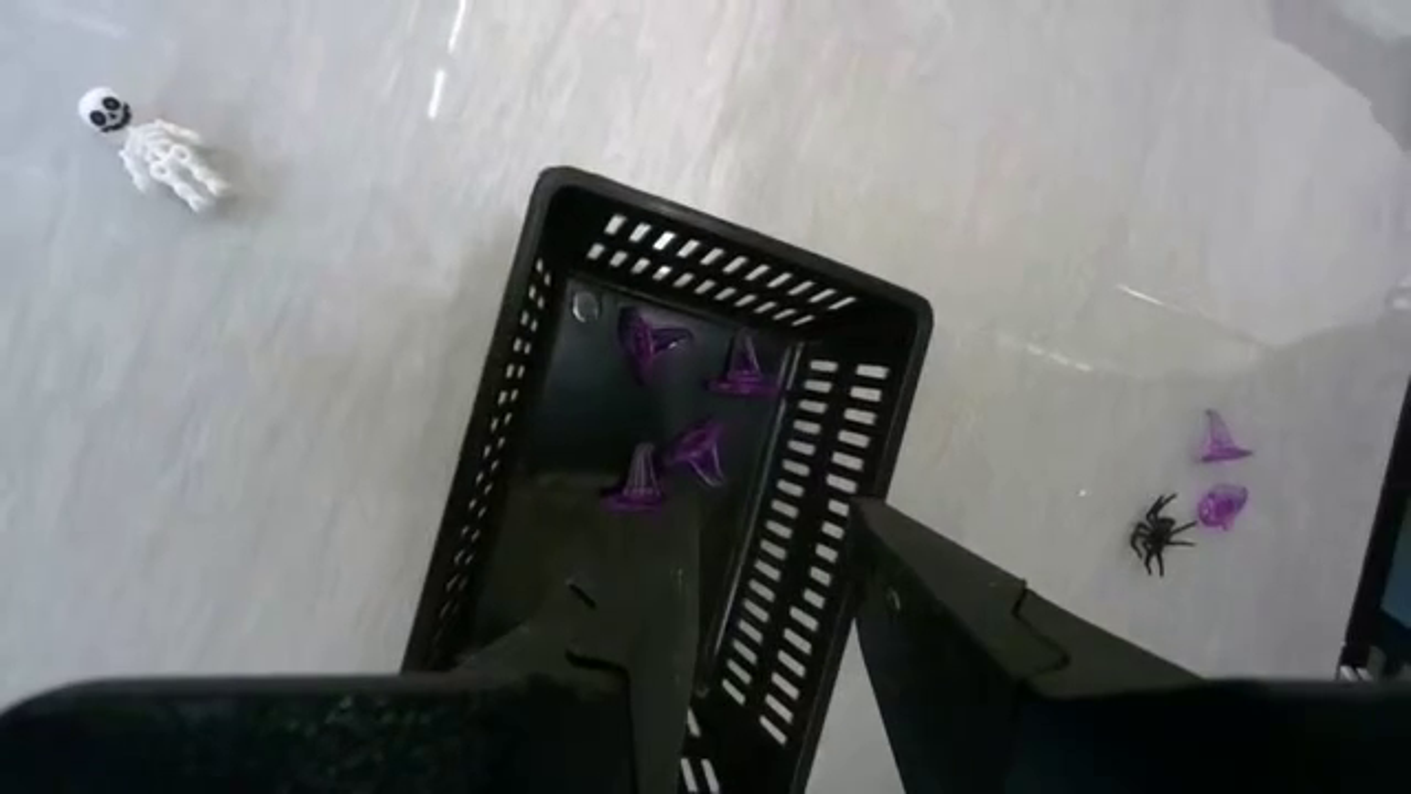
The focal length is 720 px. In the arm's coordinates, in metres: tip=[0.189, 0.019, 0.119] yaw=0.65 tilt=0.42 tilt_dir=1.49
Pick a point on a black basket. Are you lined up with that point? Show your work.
Black basket: at (662, 462)
Where the gripper would land: (636, 447)
Error right in the picture ≈ 0.008 m
Error up in the picture ≈ -0.004 m
Picture right, in the arm's axes = (cos(yaw), sin(yaw)) = (cos(0.65), sin(0.65)) = (0.796, 0.605)
Picture up, in the arm's axes = (-sin(yaw), cos(yaw)) = (-0.605, 0.796)
Move = error right × picture right + error up × picture up = 0.008 × (0.796, 0.605) + (-0.004) × (-0.605, 0.796) = (0.009, 0.002) m
Target = tip + move = (0.189, 0.019) + (0.009, 0.002) = (0.198, 0.021) m
Distance to move = √(0.009² + 0.002²) = 0.009 m
Lined up (within 0.02 m)? 0.009 < 0.02, so yes
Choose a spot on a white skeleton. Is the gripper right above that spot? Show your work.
White skeleton: at (155, 151)
Where the gripper would land: (636, 447)
Error right in the picture ≈ -0.125 m
Error up in the picture ≈ 0.080 m
Picture right, in the arm's axes = (cos(yaw), sin(yaw)) = (cos(0.65), sin(0.65)) = (0.796, 0.605)
Picture up, in the arm's axes = (-sin(yaw), cos(yaw)) = (-0.605, 0.796)
Move = error right × picture right + error up × picture up = -0.125 × (0.796, 0.605) + 0.080 × (-0.605, 0.796) = (-0.148, -0.012) m
Target = tip + move = (0.189, 0.019) + (-0.148, -0.012) = (0.041, 0.007) m
Distance to move = √((-0.148)² + (-0.012)²) = 0.148 m
Lined up (within 0.02 m)? 0.148 ≥ 0.02, so no
